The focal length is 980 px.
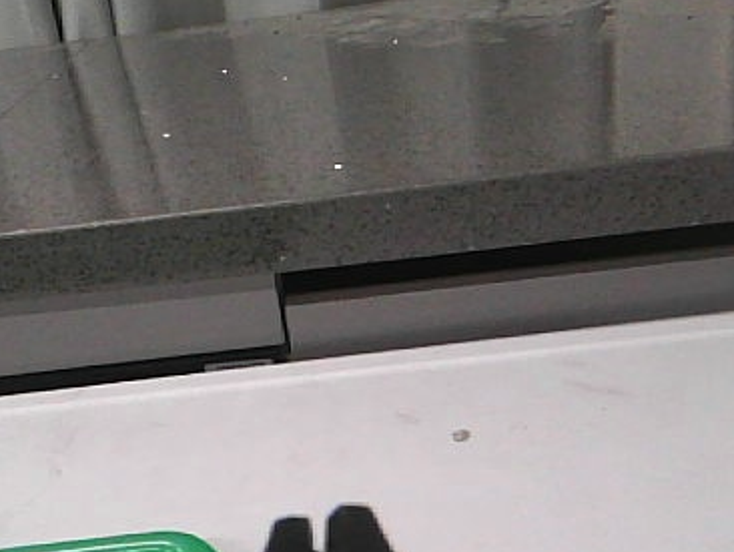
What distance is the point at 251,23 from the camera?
109.0 cm

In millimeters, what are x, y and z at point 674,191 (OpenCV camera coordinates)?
(159, -43, 520)

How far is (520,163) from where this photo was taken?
533mm

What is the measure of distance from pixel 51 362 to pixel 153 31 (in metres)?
0.67

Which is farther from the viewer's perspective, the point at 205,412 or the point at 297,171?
the point at 297,171

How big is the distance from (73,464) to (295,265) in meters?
0.15

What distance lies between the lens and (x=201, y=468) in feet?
1.55

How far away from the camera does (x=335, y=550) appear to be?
10.1cm

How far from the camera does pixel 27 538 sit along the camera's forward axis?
43.7 centimetres

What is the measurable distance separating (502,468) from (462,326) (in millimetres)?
131

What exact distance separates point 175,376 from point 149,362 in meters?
0.02

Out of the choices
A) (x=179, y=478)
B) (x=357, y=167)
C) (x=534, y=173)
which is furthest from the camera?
(x=357, y=167)

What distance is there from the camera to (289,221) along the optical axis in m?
0.52

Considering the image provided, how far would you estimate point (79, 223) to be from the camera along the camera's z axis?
52.1 centimetres

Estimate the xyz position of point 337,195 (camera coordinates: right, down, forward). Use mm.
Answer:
(-15, -42, 520)

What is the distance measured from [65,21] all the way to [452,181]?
0.77 m

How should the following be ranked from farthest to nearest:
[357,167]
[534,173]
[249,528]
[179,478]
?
[357,167] → [534,173] → [179,478] → [249,528]

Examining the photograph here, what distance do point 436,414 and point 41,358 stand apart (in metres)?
0.23

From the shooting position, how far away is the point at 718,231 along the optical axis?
546mm

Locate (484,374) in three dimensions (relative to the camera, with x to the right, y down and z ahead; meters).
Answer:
(0.063, 0.053, 0.526)

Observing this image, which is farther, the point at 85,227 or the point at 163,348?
the point at 163,348

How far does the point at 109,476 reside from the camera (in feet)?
1.56

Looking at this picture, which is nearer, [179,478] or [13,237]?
[179,478]
